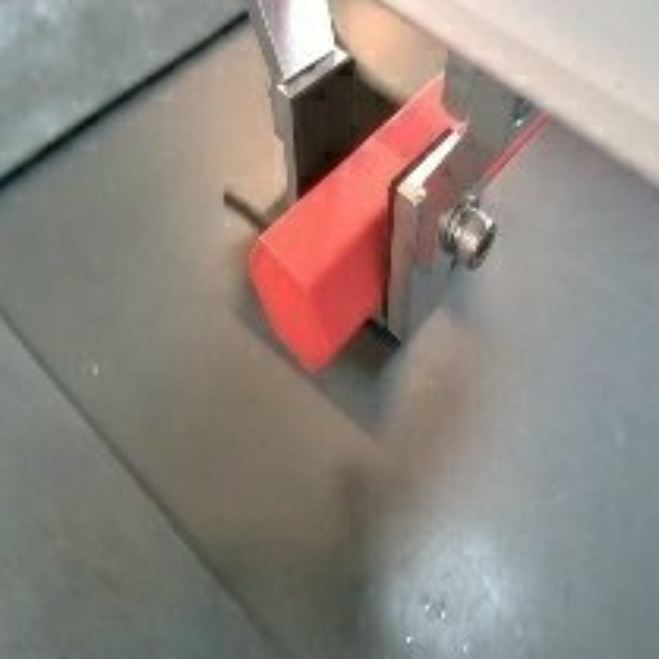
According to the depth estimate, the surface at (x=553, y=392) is 0.267 m from the camera.
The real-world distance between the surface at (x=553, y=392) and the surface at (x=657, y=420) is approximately 0.054 m.
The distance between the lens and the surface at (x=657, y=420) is 0.256 m.
